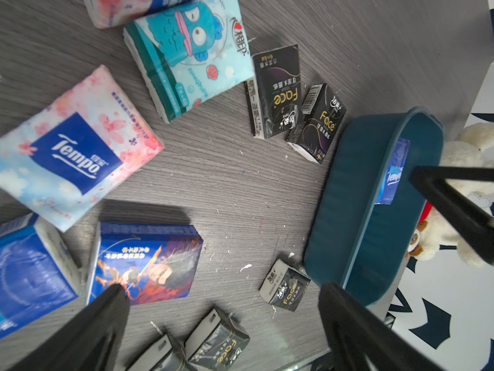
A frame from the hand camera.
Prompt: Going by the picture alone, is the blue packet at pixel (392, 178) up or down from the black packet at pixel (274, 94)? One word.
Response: Down

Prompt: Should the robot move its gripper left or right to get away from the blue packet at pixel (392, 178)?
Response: Left

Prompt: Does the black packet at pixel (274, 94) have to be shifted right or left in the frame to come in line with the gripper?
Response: Left

